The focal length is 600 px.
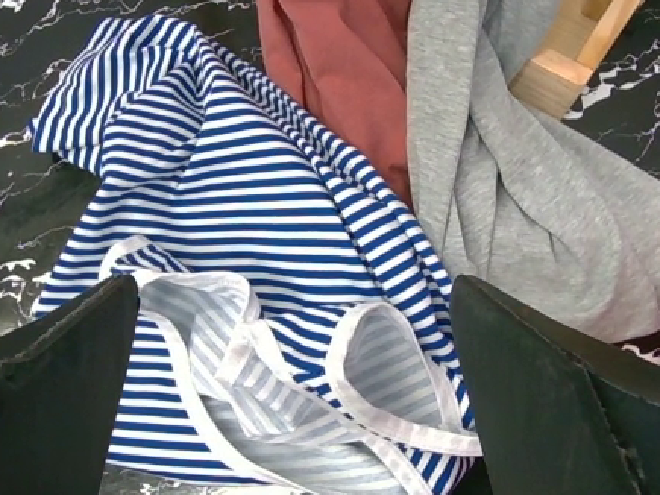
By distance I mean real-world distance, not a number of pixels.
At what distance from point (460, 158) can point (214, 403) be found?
21.7cm

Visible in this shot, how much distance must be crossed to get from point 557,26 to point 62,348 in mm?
467

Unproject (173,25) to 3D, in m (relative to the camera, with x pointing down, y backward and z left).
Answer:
(-0.174, -0.449, 0.122)

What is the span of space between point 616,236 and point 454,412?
15.2cm

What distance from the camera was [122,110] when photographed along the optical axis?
40.0 cm

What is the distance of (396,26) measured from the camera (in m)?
0.400

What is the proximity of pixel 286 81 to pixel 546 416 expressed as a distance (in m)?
0.347

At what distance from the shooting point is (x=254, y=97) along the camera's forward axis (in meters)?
0.434

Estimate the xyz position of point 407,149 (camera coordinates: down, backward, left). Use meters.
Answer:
(-0.064, -0.385, -0.050)

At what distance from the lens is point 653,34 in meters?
0.468

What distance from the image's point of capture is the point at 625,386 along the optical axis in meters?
0.082

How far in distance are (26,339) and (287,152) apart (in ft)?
0.936

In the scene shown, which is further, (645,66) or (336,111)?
(645,66)

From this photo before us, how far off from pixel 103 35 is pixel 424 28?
25.7 cm

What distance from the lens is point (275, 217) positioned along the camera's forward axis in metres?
0.374

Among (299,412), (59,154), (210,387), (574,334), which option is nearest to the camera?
(574,334)

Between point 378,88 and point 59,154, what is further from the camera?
point 59,154

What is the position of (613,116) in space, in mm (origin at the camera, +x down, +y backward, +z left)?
(-98, -448, -212)

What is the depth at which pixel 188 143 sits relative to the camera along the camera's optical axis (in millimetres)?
402

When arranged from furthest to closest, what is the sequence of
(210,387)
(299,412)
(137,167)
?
(137,167) > (210,387) > (299,412)

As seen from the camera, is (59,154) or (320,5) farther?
(59,154)

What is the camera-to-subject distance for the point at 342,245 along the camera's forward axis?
0.359m

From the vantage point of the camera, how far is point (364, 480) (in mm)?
368
